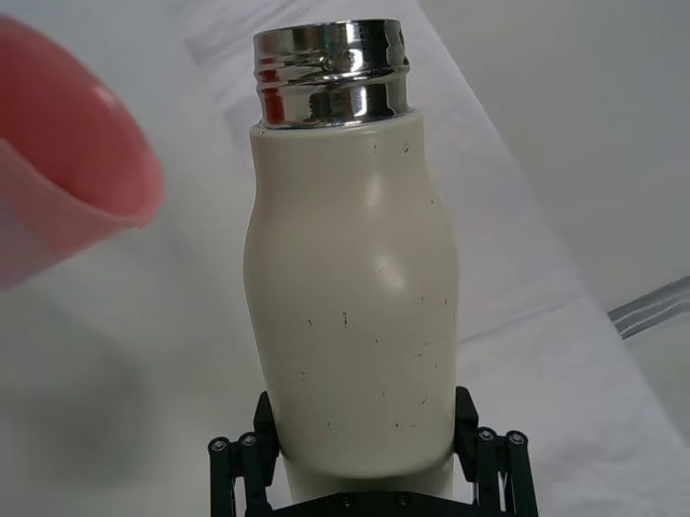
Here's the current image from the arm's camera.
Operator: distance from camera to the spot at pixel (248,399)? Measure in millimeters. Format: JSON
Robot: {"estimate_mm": 289}
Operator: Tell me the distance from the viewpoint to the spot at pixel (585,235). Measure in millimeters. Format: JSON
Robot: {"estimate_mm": 711}
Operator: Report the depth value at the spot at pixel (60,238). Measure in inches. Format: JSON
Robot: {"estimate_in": 4.7}
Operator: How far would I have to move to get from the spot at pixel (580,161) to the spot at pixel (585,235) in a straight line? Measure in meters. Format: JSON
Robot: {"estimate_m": 0.124}
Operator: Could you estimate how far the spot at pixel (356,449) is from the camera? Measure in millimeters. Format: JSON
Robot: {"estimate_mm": 139}
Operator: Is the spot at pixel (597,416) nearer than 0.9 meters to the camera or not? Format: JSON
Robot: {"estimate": true}
